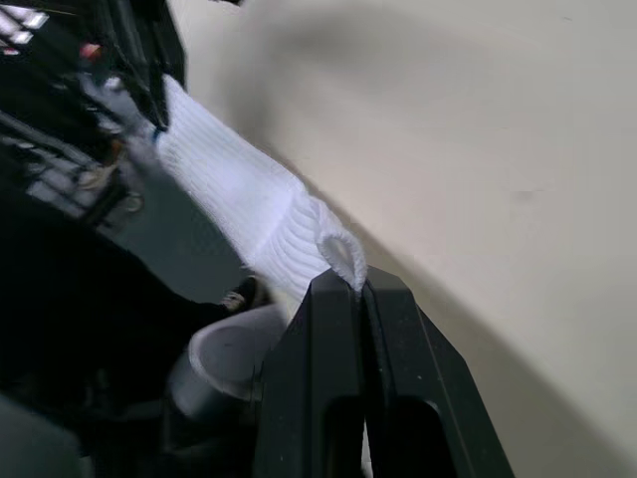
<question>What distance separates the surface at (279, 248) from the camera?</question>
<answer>14 cm</answer>
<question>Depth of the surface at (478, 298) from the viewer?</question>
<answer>12 cm</answer>
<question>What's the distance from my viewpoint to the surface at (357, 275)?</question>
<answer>8 cm</answer>
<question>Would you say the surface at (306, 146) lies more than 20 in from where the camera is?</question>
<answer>No</answer>
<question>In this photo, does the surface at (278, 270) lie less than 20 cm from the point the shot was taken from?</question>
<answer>Yes</answer>
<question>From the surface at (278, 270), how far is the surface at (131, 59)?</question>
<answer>11 cm</answer>
